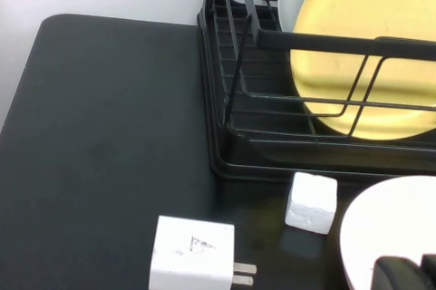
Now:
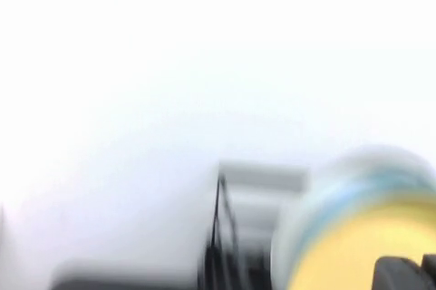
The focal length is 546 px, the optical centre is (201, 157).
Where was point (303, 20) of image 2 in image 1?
out of view
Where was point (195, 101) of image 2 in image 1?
out of view
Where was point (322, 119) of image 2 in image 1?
out of view
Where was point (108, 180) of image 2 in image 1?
out of view
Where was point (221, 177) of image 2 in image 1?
out of view
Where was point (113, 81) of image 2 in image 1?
out of view
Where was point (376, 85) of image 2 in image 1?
out of view
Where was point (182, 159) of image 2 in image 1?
out of view
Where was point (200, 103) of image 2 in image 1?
out of view
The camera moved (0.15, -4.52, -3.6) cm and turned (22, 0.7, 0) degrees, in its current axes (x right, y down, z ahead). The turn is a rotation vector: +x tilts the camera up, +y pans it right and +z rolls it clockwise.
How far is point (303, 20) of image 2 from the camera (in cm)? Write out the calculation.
Same point in image 1: out of view, so can't triangulate
Depth by eye: about 62.3 cm
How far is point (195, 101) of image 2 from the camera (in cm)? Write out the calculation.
Same point in image 1: out of view, so can't triangulate
Depth by eye: about 65.0 cm
